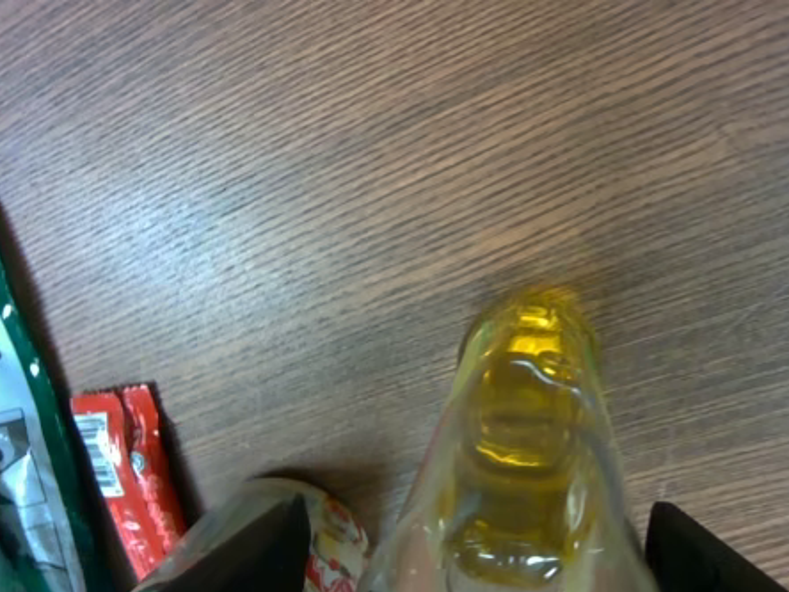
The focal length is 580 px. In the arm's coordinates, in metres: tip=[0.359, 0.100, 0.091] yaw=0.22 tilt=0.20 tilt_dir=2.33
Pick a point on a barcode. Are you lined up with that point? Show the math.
Barcode: at (87, 420)
Going straight down, the gripper lands at: (508, 344)
Error right in the image ~ -0.156 m
Error up in the image ~ -0.034 m
Image right, in the arm's axes = (cos(yaw), sin(yaw)) = (cos(0.22), sin(0.22)) = (0.976, 0.218)
Image up, in the arm's axes = (-sin(yaw), cos(yaw)) = (-0.218, 0.976)
Move = error right * image right + error up * image up = -0.156 * (0.976, 0.218) + (-0.034) * (-0.218, 0.976) = (-0.145, -0.067) m
Goal = tip + move = (0.359, 0.100) + (-0.145, -0.067) = (0.214, 0.033) m
Distance to move = sqrt((-0.145)**2 + (-0.067)**2) = 0.160 m
Lined up (within 0.02 m)? 0.160 >= 0.02, so no
